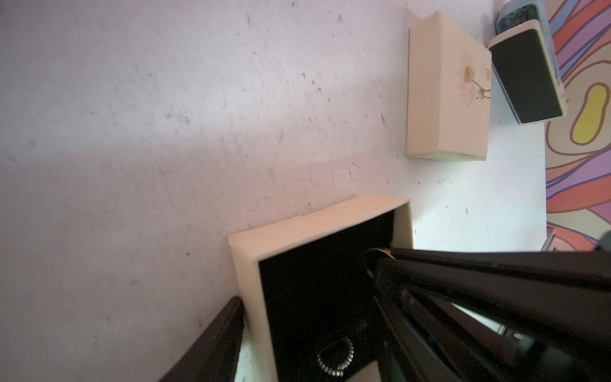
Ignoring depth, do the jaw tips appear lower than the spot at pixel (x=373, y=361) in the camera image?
No
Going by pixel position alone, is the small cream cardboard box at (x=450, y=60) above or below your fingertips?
Above
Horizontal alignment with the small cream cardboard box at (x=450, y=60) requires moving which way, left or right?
Right
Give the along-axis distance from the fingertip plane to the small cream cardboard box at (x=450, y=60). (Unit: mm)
104 millimetres
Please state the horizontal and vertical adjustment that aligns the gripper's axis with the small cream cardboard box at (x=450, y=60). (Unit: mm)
99 millimetres right, then 95 millimetres up
